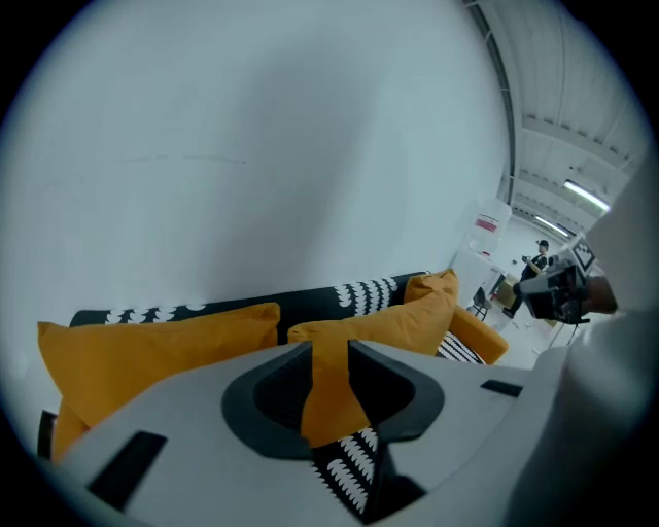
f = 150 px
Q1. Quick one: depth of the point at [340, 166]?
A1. 0.310 m

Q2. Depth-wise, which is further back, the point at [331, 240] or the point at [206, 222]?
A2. The point at [331, 240]

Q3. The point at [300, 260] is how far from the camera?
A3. 0.375 m

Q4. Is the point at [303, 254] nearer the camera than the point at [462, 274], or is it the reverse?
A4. The point at [303, 254]

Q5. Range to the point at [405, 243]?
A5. 0.598 m

